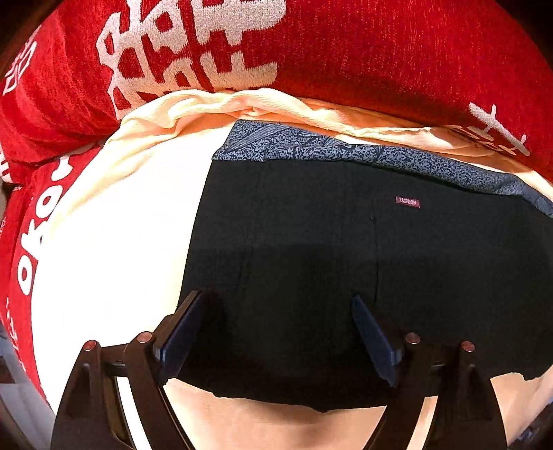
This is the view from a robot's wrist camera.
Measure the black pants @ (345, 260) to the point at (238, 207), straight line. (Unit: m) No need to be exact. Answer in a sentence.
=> Measured in 3D, the distance from the black pants @ (345, 260) to the point at (238, 207) is 0.09 m.
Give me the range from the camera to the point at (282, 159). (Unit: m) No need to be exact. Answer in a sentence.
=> The point at (282, 159) appears at a camera distance of 0.18 m.
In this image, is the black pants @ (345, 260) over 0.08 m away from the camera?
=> Yes
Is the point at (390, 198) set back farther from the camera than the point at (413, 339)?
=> Yes
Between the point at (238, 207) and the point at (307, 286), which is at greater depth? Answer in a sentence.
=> Between the point at (307, 286) and the point at (238, 207), the one that lies farther from the camera is the point at (238, 207).
